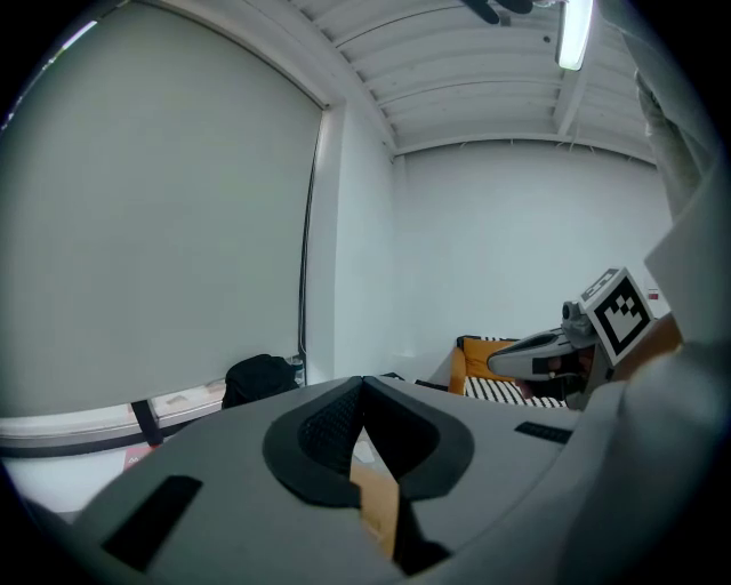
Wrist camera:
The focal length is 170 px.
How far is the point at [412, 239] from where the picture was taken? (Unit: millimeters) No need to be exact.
1691 mm
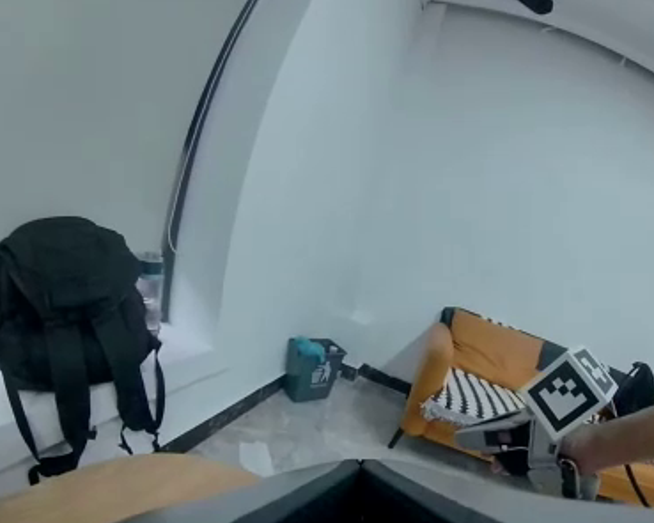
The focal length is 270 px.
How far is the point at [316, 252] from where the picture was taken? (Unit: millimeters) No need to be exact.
1243 mm
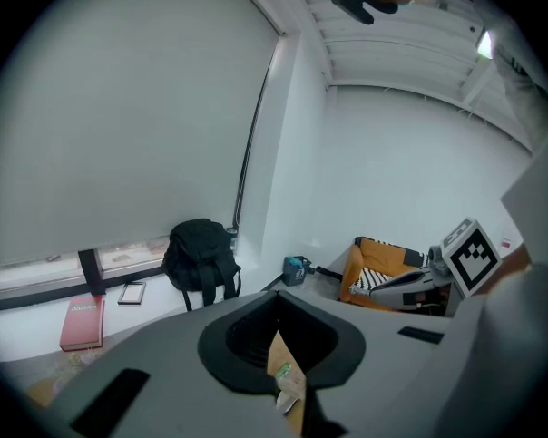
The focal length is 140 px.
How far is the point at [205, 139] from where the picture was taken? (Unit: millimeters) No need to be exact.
637 mm
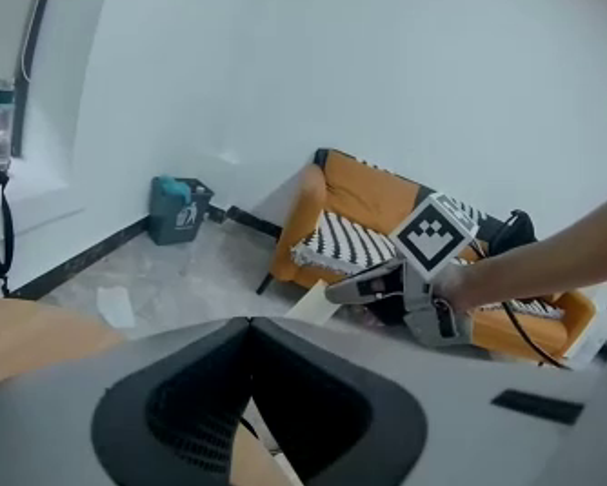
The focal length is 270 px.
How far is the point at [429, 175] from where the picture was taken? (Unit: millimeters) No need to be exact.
1549 mm
